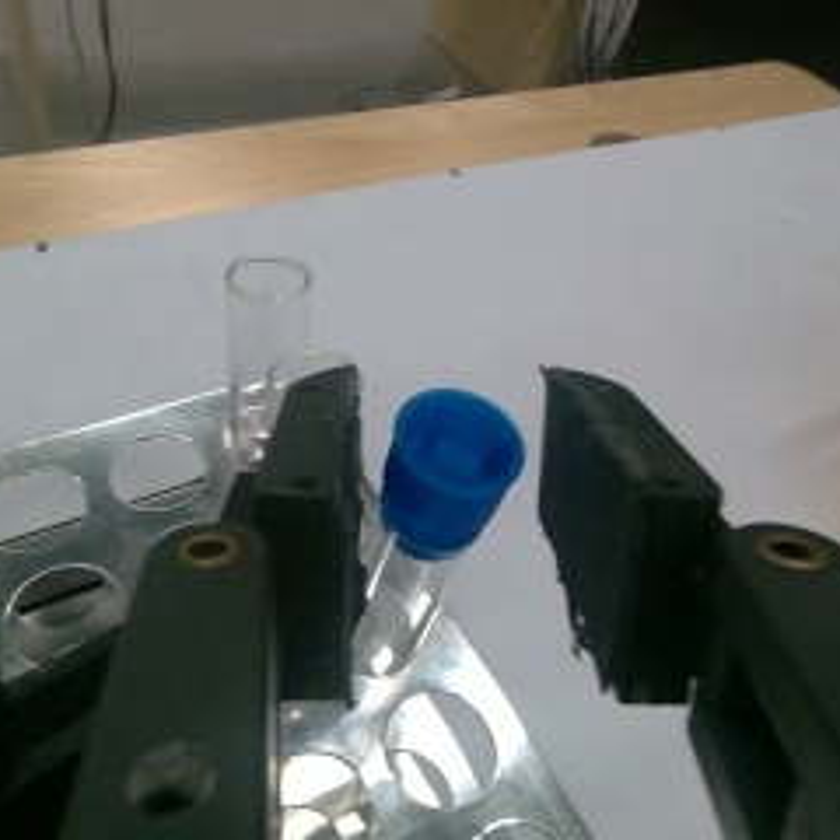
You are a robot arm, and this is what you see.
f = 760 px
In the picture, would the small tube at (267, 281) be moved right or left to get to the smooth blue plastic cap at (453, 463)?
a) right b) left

a

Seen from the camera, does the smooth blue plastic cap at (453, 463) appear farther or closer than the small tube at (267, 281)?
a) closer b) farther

a

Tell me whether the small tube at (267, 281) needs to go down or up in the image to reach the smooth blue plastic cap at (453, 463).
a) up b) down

b

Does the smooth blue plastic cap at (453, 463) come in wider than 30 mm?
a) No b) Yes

a

